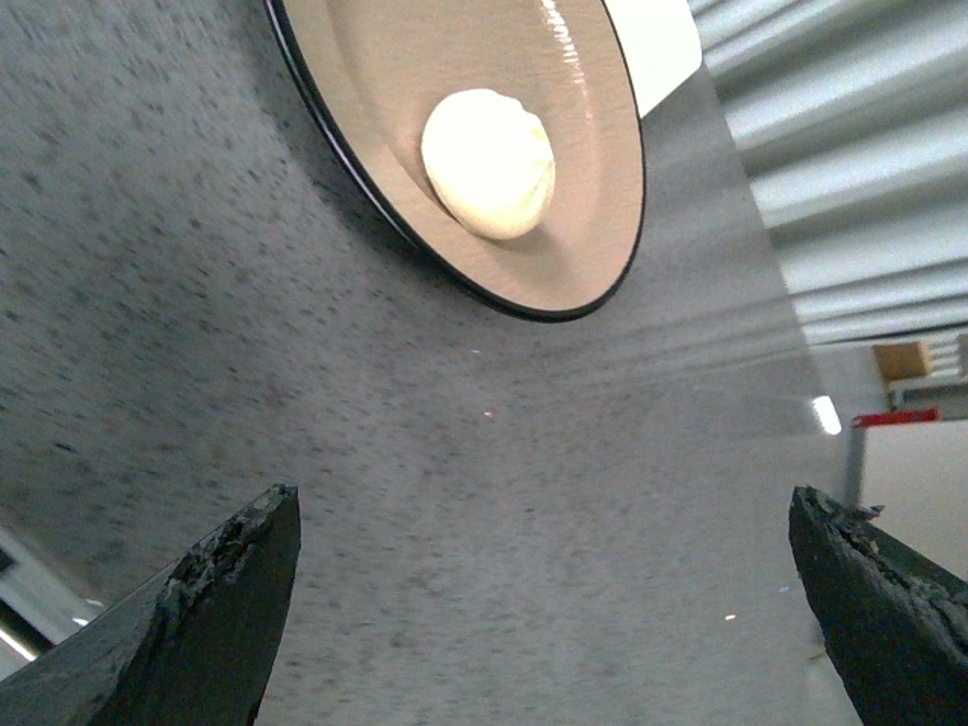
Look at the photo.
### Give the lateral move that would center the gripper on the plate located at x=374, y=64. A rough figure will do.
Estimate: 5 centimeters left.

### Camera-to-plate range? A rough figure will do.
It's 23 centimeters away.

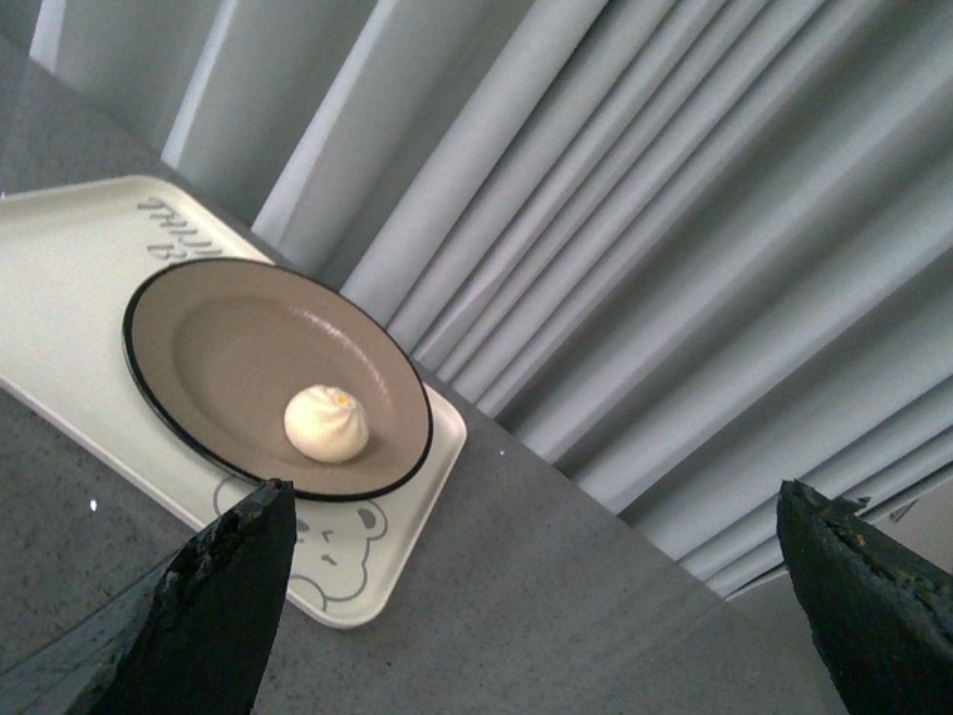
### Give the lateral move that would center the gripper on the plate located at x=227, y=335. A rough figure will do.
Estimate: 19 centimeters left.

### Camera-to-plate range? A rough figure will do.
It's 43 centimeters away.

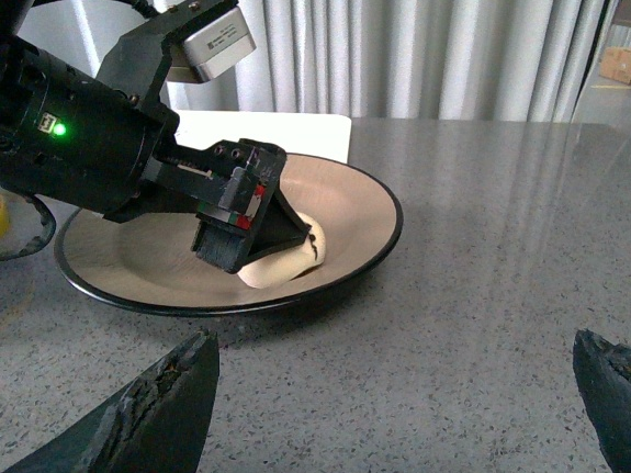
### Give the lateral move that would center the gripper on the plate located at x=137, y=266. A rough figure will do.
Estimate: 14 centimeters left.

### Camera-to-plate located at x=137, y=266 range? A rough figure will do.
It's 27 centimeters away.

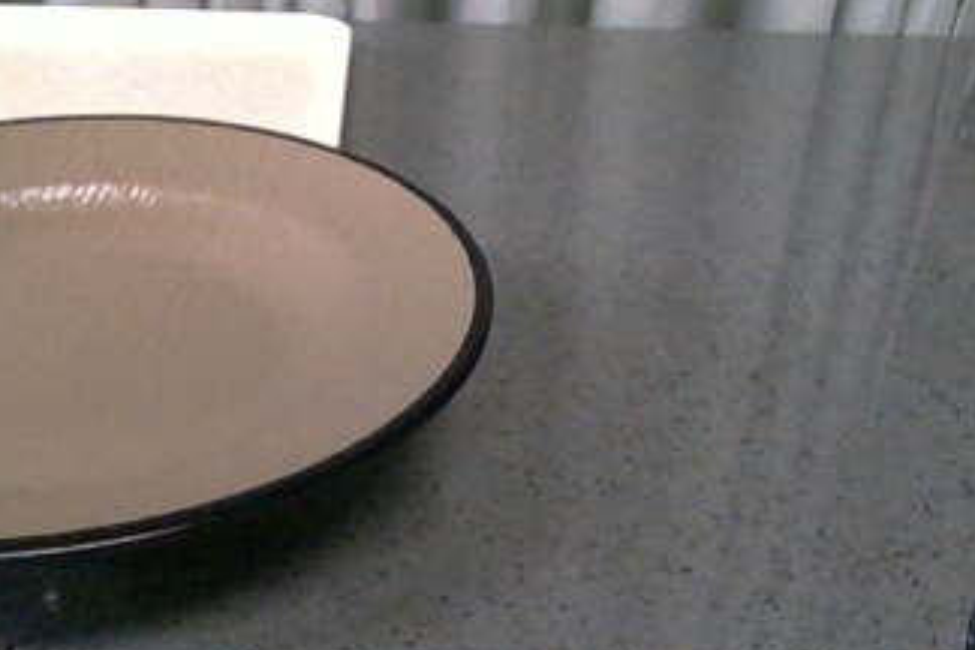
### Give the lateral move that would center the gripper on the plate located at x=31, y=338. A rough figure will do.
Estimate: 10 centimeters left.

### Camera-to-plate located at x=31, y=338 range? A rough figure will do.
It's 33 centimeters away.

